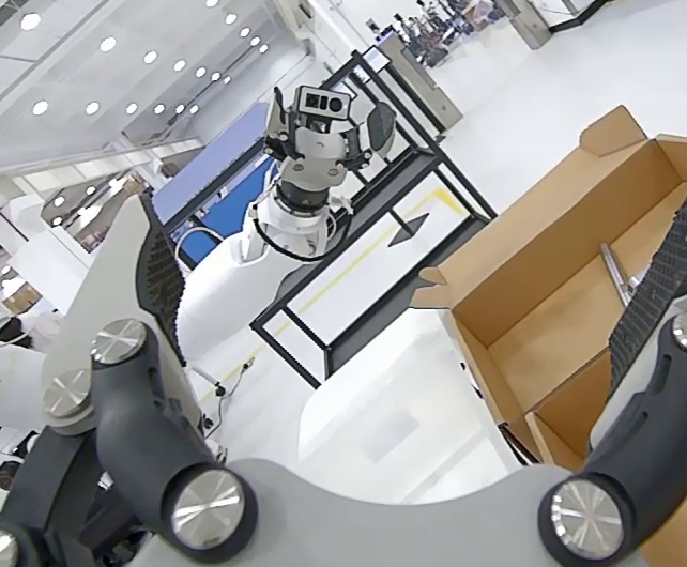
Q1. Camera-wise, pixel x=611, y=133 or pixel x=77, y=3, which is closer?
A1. pixel x=611, y=133

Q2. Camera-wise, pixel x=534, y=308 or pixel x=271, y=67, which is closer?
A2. pixel x=534, y=308

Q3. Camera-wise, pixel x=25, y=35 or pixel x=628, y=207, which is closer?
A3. pixel x=628, y=207

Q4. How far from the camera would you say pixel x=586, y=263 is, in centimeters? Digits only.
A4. 58.9

